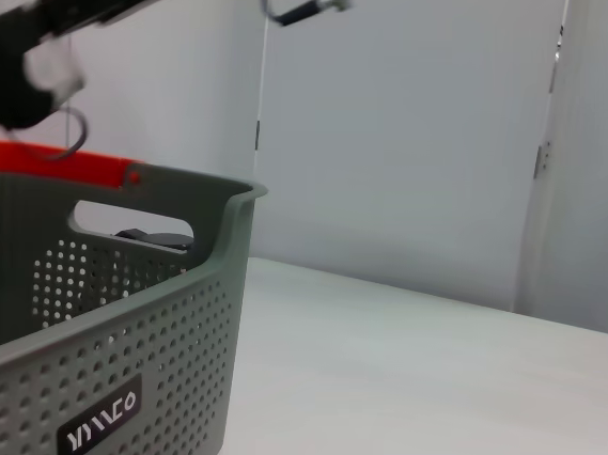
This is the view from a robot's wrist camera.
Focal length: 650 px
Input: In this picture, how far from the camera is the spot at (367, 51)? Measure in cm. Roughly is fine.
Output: 90 cm
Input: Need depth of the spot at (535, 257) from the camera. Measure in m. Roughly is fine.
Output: 0.89 m
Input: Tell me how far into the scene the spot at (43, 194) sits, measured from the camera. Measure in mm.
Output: 522 mm
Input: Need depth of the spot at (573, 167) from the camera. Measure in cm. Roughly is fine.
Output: 85 cm
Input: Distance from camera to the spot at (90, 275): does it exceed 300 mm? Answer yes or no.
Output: yes
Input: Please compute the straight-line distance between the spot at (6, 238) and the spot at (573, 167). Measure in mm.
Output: 677 mm
